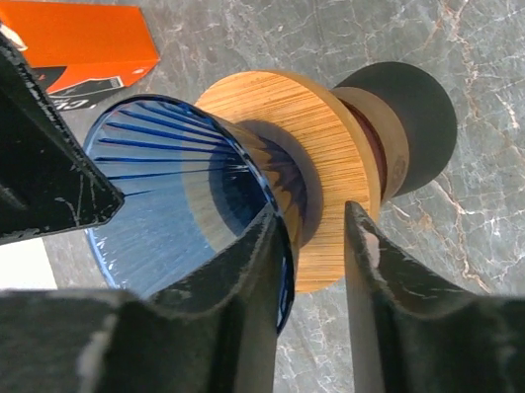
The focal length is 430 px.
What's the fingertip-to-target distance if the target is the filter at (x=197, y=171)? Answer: approx 0.062 metres
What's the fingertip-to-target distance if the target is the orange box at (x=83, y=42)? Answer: approx 0.285 metres
